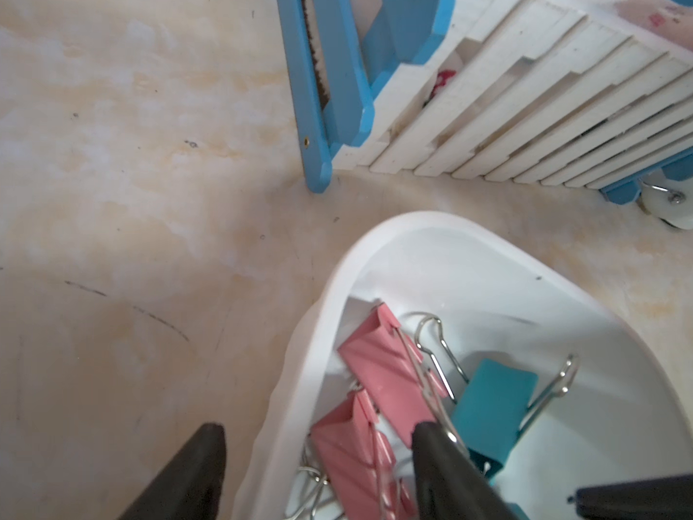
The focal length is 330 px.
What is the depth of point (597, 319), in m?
0.128
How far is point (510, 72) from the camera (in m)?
0.144
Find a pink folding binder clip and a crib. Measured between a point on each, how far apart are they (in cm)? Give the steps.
Pink folding binder clip: at (351, 446), depth: about 12.3 cm
Crib: at (574, 100), depth: about 16.1 cm
Difference in the image plane: about 18.0 cm
Depth difference = 16.1 - 12.3 = 3.8 cm
Total distance = sqrt(difference in the image plane^2 + depth difference^2) = sqrt(18.0^2 + 3.8^2) = 18.4 cm
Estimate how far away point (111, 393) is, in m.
0.112
